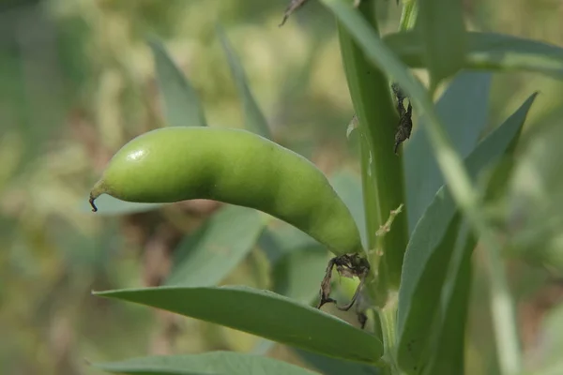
Operator: Grasp planning: width of the green bean pod @ column 231, row 179?
A. 2.1 cm
B. 4.4 cm
Robot: A
Operator: Say which is physically larger, the small brown debris on stem @ column 403, row 117 or the long green leaf @ column 263, row 318.
A. the long green leaf
B. the small brown debris on stem
Robot: A
